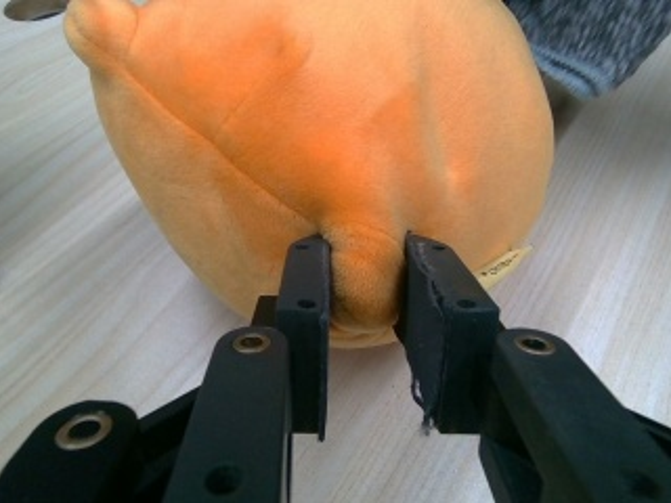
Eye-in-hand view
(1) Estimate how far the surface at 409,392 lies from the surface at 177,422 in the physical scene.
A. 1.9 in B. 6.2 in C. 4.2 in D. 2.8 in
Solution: C. 4.2 in
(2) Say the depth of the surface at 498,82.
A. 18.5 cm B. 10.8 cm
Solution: B. 10.8 cm
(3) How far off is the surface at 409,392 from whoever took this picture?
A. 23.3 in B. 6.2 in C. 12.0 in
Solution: B. 6.2 in
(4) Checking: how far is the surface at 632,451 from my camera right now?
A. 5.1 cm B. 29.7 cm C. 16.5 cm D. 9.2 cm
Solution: A. 5.1 cm
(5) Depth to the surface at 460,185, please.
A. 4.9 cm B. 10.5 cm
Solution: B. 10.5 cm
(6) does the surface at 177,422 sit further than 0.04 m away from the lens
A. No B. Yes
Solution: B. Yes
